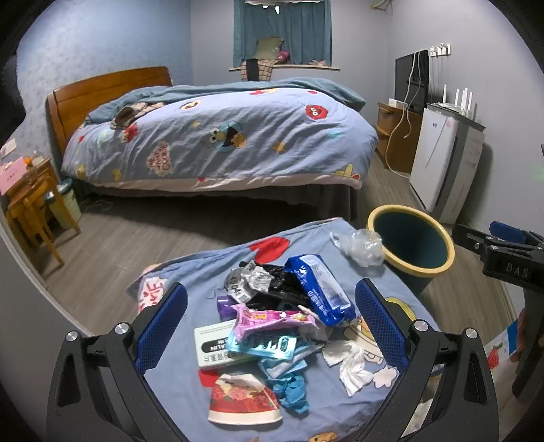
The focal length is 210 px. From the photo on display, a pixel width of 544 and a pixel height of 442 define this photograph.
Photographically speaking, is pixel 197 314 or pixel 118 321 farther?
pixel 118 321

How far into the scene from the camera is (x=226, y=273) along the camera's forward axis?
0.407m

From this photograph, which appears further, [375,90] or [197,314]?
[375,90]

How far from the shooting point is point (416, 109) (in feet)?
3.810

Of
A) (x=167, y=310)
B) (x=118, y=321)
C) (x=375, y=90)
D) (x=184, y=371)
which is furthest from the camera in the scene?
(x=375, y=90)

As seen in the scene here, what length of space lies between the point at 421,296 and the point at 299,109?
774 mm

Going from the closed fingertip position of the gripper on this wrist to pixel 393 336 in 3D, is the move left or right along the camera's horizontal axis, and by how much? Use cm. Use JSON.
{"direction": "right", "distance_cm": 5.0}

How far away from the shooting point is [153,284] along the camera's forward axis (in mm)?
374

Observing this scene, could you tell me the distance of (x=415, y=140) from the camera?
1.188 metres

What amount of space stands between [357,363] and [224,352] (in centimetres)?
20.2

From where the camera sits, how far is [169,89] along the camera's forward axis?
40.86 inches

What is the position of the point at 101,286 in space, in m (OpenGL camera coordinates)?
(-0.695, -0.252, -0.616)

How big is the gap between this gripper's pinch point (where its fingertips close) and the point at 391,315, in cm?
7.7

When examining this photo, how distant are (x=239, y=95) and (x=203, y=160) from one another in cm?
32.8

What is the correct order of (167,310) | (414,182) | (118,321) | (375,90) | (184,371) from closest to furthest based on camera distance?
(167,310) → (184,371) → (118,321) → (414,182) → (375,90)

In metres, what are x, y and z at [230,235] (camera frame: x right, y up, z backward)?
(-0.175, -0.043, -0.860)

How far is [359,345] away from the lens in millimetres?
276

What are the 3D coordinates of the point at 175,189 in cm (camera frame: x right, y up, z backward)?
(-41.3, 15.2, -82.2)

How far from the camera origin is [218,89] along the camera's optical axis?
86.1 cm

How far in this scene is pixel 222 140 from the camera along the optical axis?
2.286 feet

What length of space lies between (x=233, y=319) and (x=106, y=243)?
3.003 ft

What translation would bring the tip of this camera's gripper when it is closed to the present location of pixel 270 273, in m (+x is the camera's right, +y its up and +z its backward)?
(-0.003, -0.050, -0.228)

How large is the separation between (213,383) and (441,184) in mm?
1168

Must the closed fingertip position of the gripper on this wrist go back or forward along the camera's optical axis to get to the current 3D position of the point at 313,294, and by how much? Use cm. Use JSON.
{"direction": "forward", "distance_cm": 16.1}

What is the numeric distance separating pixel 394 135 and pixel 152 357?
167.0cm

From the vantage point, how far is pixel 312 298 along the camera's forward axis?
28.8 centimetres

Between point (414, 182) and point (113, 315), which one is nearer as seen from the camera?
point (113, 315)
